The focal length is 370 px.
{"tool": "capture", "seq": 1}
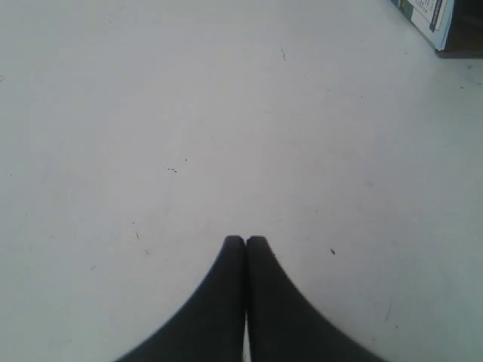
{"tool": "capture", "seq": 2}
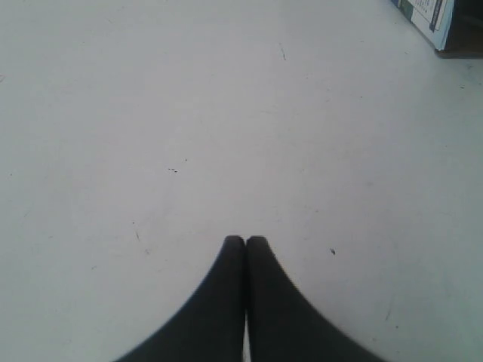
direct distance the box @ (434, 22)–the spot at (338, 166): 25 cm
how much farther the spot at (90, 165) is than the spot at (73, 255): 6 cm
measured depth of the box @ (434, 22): 44 cm
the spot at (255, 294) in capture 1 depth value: 8 cm
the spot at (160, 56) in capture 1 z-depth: 46 cm
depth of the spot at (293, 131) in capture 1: 35 cm
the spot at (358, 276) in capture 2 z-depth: 24 cm
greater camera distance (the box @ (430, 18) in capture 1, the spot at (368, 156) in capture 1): the box @ (430, 18) in capture 1
